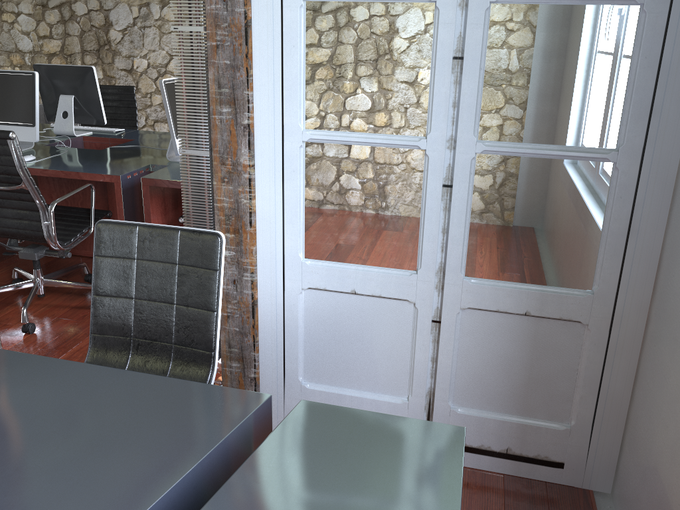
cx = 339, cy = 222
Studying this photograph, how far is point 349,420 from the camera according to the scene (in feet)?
4.34

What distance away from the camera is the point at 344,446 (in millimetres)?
1238

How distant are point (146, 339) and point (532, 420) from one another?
1.31 metres

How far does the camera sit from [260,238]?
205 cm

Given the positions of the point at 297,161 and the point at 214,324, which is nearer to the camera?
the point at 214,324

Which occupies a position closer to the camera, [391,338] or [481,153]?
[481,153]

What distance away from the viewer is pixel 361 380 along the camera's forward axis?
214 cm

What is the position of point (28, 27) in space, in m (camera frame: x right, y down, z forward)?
(-2.82, -1.76, 5.32)

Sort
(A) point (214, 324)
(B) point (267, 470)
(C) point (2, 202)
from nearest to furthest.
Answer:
(B) point (267, 470), (A) point (214, 324), (C) point (2, 202)

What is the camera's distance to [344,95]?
72.6 inches

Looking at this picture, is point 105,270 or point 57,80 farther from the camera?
point 57,80

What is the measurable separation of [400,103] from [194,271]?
807mm

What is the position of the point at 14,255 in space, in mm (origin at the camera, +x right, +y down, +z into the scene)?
(-2186, 227, 3945)

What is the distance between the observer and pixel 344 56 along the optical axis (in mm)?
1809

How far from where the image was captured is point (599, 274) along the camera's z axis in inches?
71.4

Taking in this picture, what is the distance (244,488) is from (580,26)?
144 cm

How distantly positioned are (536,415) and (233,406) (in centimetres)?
116

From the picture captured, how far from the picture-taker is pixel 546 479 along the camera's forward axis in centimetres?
206

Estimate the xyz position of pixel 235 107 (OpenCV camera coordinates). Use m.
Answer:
(-0.34, -0.37, 1.92)

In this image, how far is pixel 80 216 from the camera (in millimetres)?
3270

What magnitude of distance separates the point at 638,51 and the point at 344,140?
0.87m

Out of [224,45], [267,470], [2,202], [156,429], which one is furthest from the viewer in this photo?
[2,202]

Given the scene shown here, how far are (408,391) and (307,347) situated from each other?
396 millimetres
